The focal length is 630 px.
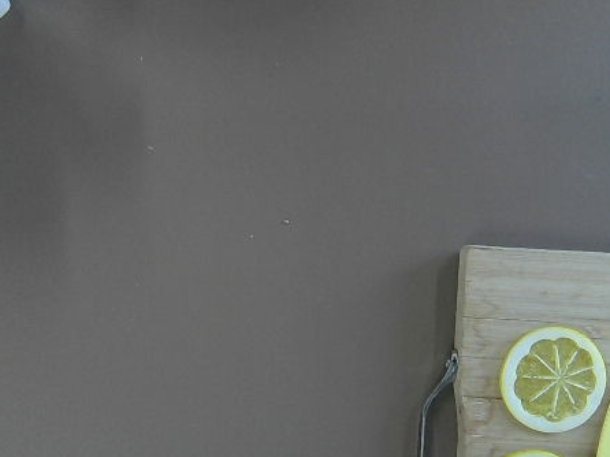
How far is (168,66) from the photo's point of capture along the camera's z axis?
373 millimetres

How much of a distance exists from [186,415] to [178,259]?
90 mm

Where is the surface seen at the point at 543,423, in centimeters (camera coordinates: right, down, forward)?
(13.0, 10.6, 34.4)

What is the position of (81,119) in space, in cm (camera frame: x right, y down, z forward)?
(-13.0, -6.3, 37.0)

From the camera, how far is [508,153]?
37.3 centimetres

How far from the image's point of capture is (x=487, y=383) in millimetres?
348

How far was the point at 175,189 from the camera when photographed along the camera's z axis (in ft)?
1.210

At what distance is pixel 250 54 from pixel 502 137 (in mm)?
154

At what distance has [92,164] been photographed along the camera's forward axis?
1.210ft

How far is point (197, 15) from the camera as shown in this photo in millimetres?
375

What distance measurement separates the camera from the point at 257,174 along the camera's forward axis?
370 millimetres

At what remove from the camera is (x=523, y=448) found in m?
0.346

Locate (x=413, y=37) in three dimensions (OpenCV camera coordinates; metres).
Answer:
(0.063, -0.111, 0.376)

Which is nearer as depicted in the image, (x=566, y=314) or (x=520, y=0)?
(x=566, y=314)

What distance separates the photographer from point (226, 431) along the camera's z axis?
362 mm

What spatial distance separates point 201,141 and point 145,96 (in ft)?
0.137

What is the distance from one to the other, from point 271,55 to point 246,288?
0.447 ft

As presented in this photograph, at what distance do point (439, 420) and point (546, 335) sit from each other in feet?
0.253

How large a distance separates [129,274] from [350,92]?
166mm
